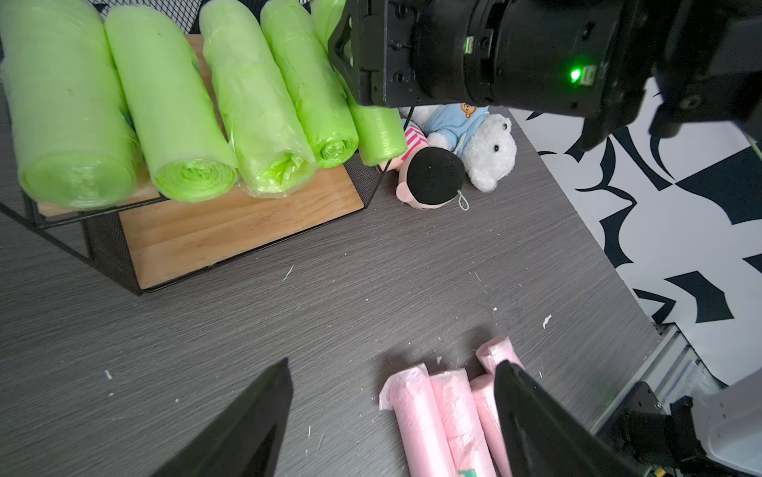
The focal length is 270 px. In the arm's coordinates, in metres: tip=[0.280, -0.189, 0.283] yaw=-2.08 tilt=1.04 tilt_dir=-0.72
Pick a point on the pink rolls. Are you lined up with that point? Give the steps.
Pink rolls: pixel (433, 412)
Where the gripper would land if lowered straight down: (311, 391)
Gap right in the image ≈ 0.137 m
Gap up in the image ≈ -0.021 m
Image right, in the arm's axes = (cos(yaw), sin(yaw)) = (cos(-2.08), sin(-2.08)) = (-0.487, -0.873)
Image up, in the arm's axes = (-sin(yaw), cos(yaw)) = (0.873, -0.487)
Move = gap right × image right + gap up × image up = 0.137 × (-0.487, -0.873) + (-0.021) × (0.873, -0.487) = (-0.085, -0.109) m
Goal = tip + move = (0.280, -0.189) + (-0.085, -0.109) = (0.195, -0.298) m
Length of the move = √((-0.085)² + (-0.109)²) = 0.138 m
Lined up (within 0.02 m)? 0.138 ≥ 0.02, so no
